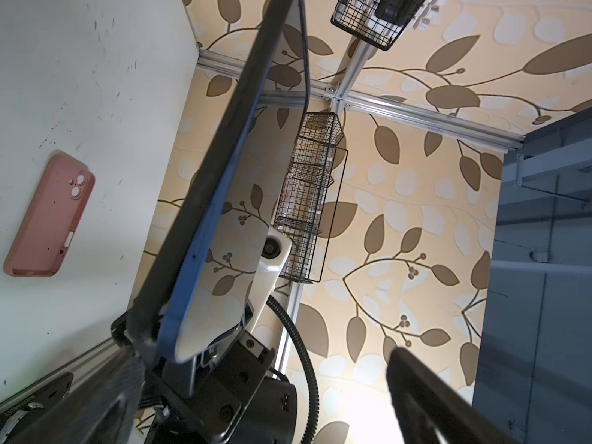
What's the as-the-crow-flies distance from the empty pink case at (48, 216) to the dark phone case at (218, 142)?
approximately 369 millimetres
